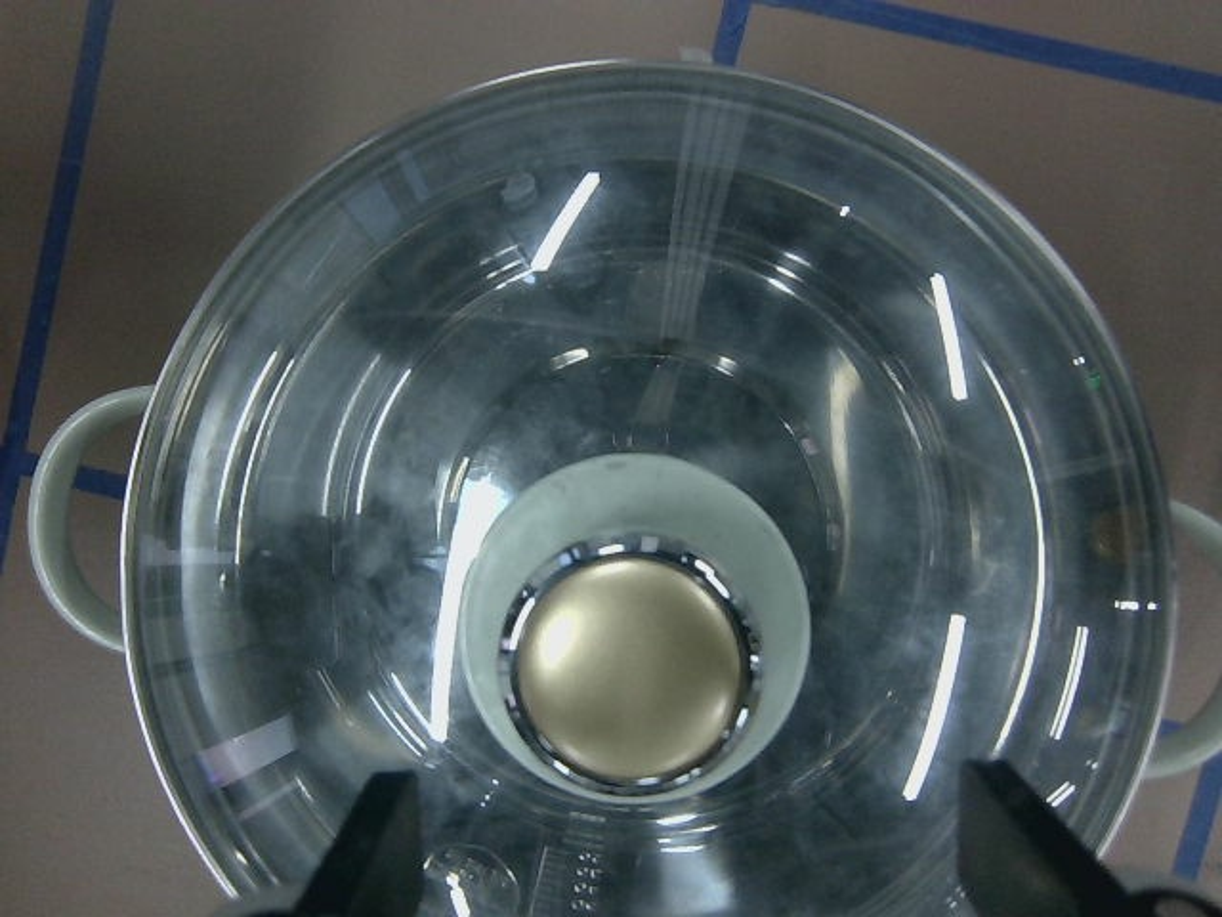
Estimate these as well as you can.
Ignore everything else; how wide is the beige knob? Reply in plain English.
It measures about 1.5in.
How far off is the lid near [646, 467] from the beige knob near [631, 663]? Reply in plain English.
They're about 1.5in apart.
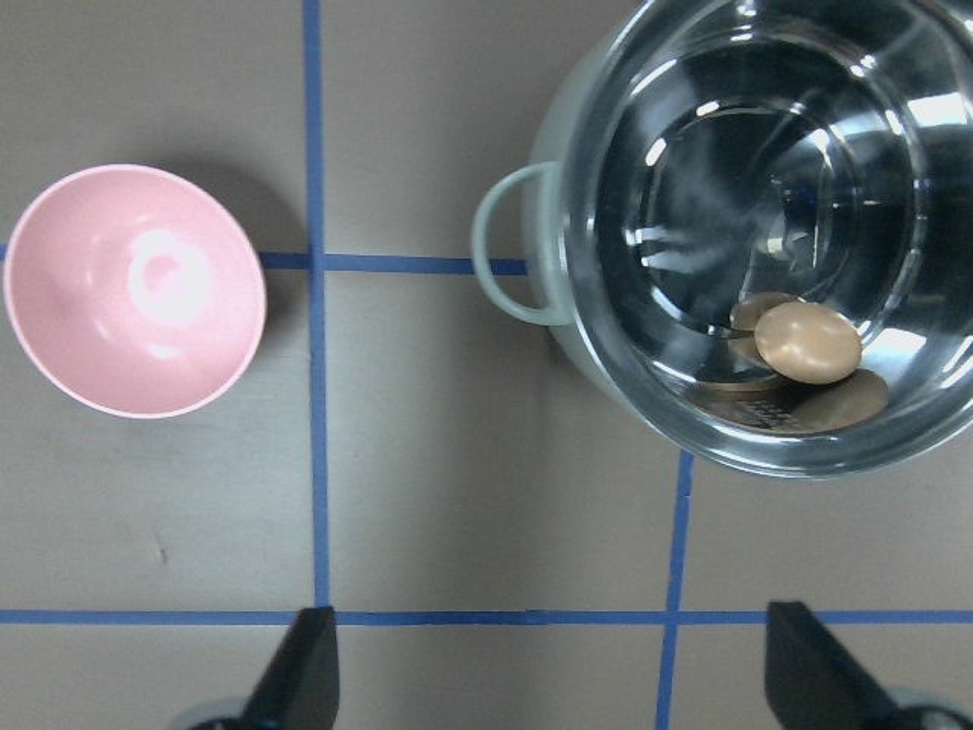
Ignore everything else; how wide is the brown egg near [809, 342]? Reply in plain English.
It measures about 2.2in.
How far off is the brown egg near [809, 342] from the pink bowl near [137, 295]? Reply in plain English.
They're about 15.1in apart.
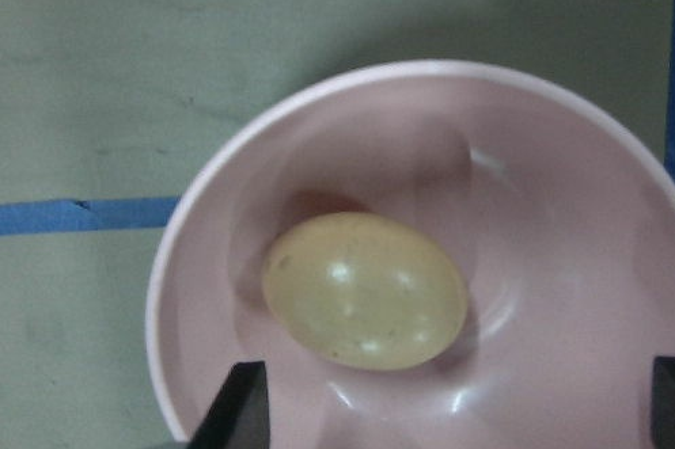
How far off is the brown egg near [361, 288] from the pink bowl near [567, 227]? Reply in plain English.
They're about 2.5in apart.
